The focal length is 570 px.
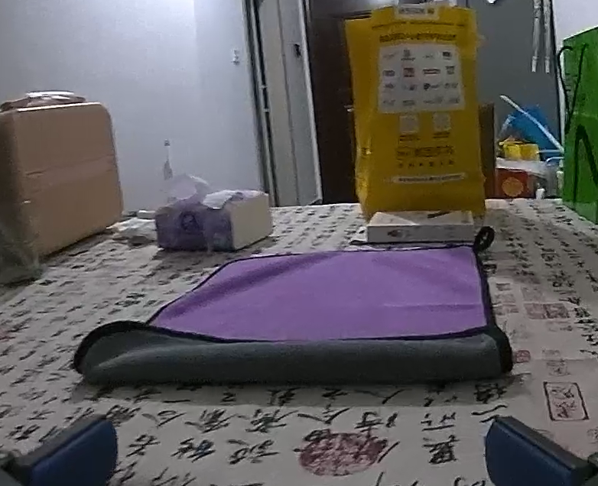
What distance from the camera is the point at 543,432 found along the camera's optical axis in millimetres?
267

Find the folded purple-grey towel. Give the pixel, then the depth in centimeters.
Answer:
(303, 321), 45.8 centimeters

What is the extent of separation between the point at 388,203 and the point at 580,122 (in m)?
0.32

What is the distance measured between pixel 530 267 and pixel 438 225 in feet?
0.50

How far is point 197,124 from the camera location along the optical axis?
3210 millimetres

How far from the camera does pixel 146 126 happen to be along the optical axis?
3267mm

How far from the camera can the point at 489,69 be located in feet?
10.34

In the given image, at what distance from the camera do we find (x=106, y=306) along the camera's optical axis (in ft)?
1.85

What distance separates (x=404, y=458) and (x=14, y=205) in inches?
26.17

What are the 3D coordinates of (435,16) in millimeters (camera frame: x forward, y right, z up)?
(728, 186, 316)

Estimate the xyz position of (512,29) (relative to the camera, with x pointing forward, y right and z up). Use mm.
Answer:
(3037, 1252, 1285)

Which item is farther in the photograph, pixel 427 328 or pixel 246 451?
pixel 427 328

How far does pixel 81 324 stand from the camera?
1.691 ft

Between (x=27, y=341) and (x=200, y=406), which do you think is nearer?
(x=200, y=406)

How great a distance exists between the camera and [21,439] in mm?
312

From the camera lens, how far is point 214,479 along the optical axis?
262 millimetres

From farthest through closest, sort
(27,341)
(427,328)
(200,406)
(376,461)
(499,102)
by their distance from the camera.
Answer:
(499,102)
(27,341)
(427,328)
(200,406)
(376,461)

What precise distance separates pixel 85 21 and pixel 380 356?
3512 mm
